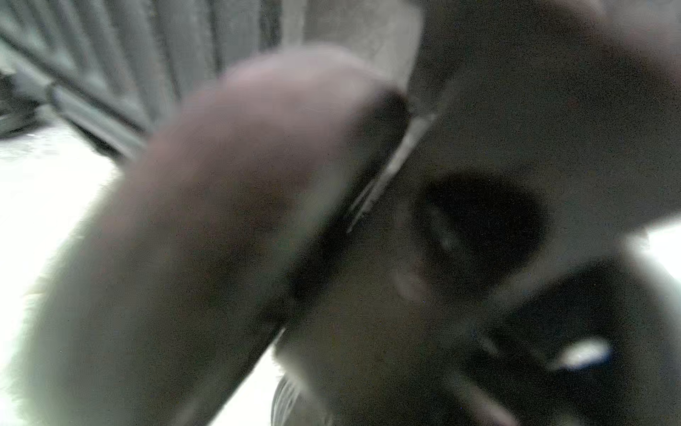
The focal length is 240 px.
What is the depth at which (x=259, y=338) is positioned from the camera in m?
0.067

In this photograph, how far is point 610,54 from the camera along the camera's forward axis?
4.1cm

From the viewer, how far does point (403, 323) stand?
0.064m

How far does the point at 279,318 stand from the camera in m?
0.067

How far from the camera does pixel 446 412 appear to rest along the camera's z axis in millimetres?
63

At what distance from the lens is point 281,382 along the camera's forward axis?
168 millimetres

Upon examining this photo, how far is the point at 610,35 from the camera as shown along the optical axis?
0.041 meters
